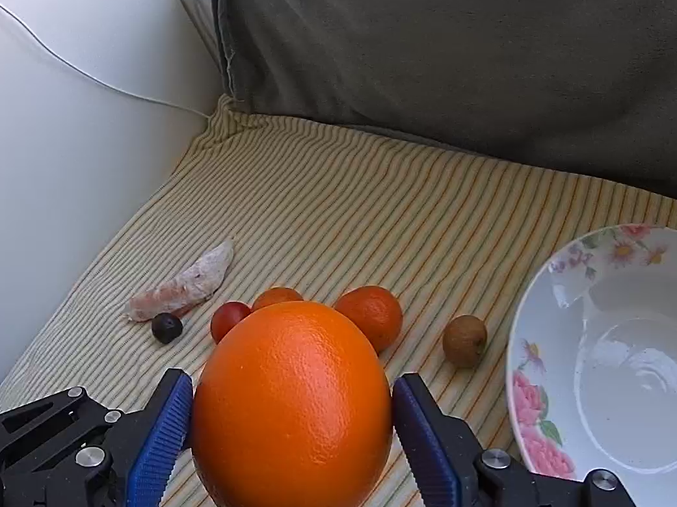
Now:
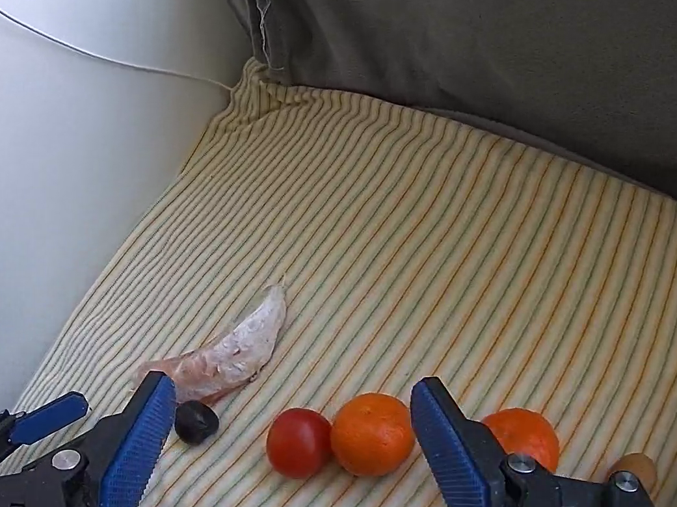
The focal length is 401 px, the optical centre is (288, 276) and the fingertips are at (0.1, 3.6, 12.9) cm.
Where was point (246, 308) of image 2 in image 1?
[207, 256]
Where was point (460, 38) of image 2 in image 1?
[355, 72]
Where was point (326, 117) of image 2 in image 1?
[274, 135]
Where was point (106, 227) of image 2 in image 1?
[112, 213]
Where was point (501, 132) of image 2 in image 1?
[393, 136]
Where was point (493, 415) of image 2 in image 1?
[347, 294]
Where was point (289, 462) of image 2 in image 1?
[223, 333]
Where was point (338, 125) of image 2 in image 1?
[282, 139]
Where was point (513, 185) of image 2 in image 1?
[393, 166]
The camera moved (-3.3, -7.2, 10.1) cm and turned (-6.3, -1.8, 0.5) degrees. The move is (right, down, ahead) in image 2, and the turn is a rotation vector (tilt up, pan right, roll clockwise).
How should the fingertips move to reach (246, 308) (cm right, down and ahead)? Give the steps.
Same point in image 1: (207, 256)
Lens distortion: small
With the camera's turn undone = (207, 256) rotated by (6.3, 1.8, -0.5) degrees = (219, 212)
Disparity in y = 212 − 308 = -96 px
Pixels from centre = 212 − 276 = -64 px
Depth = (focal length × move down − pixels from centre × move ahead) ÷ disparity = (401 × (-7.2) − (-64) × 10.1) ÷ (-96) = (-2887.2 − (-646.4)) ÷ (-96) = -2240.8 ÷ (-96) = 23.3 cm
Right of the camera = (x − centre x) × depth ÷ focal length = (246 − 288) × 23.3 ÷ 401 = -2.4 cm
Down from the camera = (y − centre y) × depth ÷ focal length = (308 − 276) × 23.3 ÷ 401 = 1.9 cm
Offset = (right, down, depth) − fingertips = (-2.4, 1.9, 23.3) − (0.1, 3.6, 12.9) = (-2.5, -1.7, 10.4) cm
Is that point where the fingertips would close? no
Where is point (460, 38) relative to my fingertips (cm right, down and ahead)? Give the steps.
Same point in image 1: (355, 72)
Lens distortion: too large to triangulate
Depth ≈ 18.6 cm
Right of the camera ≈ 10.0 cm
Down from the camera ≈ -13.8 cm
Offset = (right, down, depth) − fingertips = (10.0, -13.8, 18.6) − (0.1, 3.6, 12.9) = (9.9, -17.4, 5.7) cm
Is that point where the fingertips would close? no
